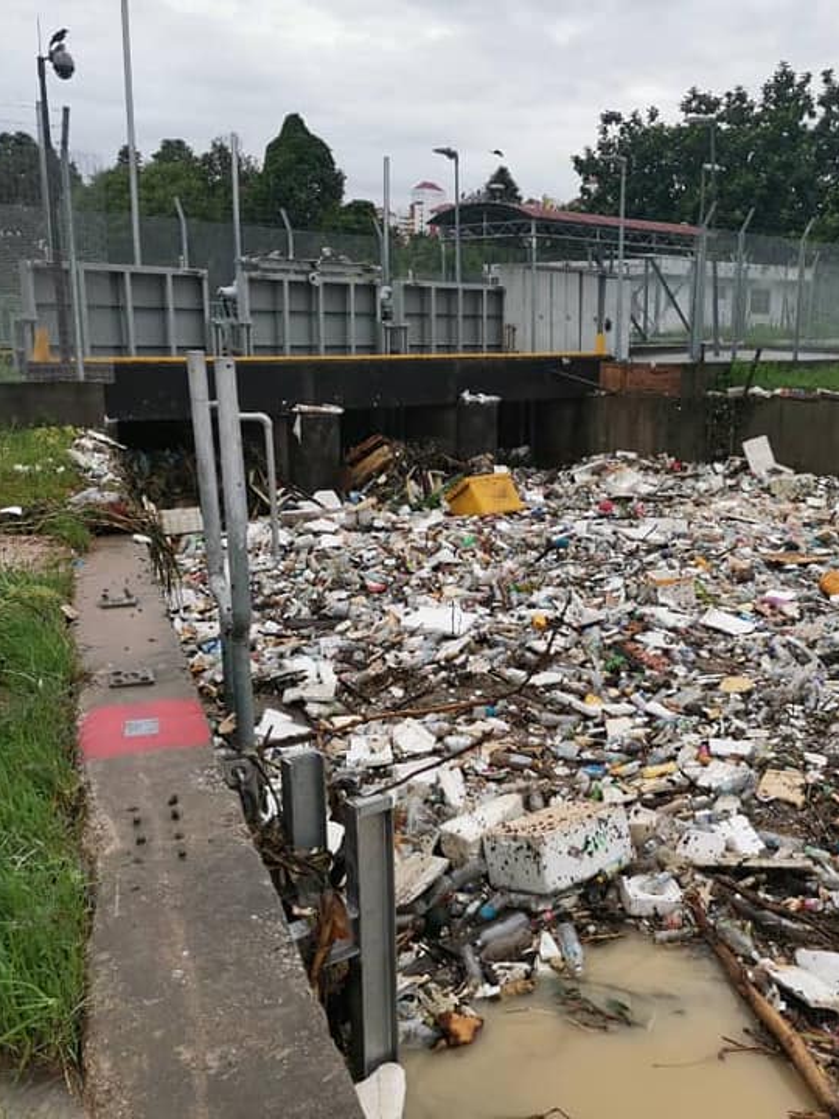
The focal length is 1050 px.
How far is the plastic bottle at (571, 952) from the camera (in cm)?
379.6
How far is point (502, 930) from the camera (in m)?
3.850
